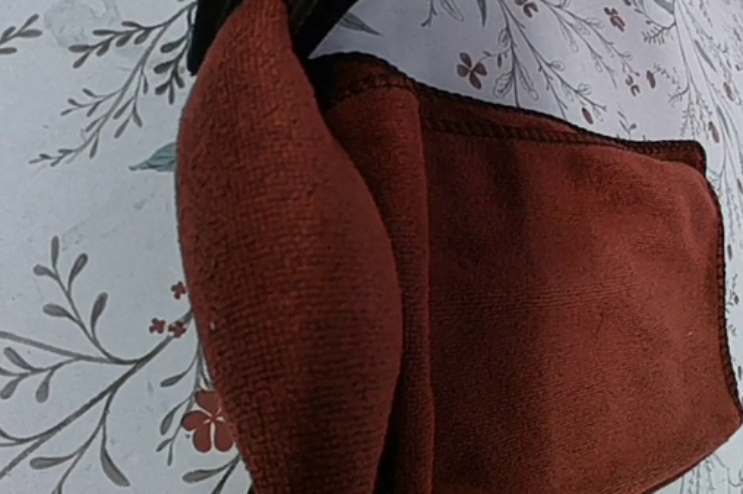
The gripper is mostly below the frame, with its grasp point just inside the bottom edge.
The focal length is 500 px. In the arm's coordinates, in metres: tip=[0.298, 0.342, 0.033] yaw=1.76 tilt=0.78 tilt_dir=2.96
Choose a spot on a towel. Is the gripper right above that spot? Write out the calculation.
Towel: at (457, 295)
Spot straight below the gripper: (317, 473)
Error right in the picture ≈ 0.048 m
Error up in the picture ≈ 0.040 m
Picture right, in the arm's axes = (cos(yaw), sin(yaw)) = (cos(1.76), sin(1.76)) = (-0.188, 0.982)
Picture up, in the arm's axes = (-sin(yaw), cos(yaw)) = (-0.982, -0.188)
Move = error right · picture right + error up · picture up = 0.048 · (-0.188, 0.982) + 0.040 · (-0.982, -0.188) = (-0.048, 0.040) m
Goal = tip + move = (0.298, 0.342) + (-0.048, 0.040) = (0.250, 0.382) m
Length of the move = √((-0.048)² + 0.040²) = 0.062 m
Lined up (within 0.02 m)? 0.062 ≥ 0.02, so no
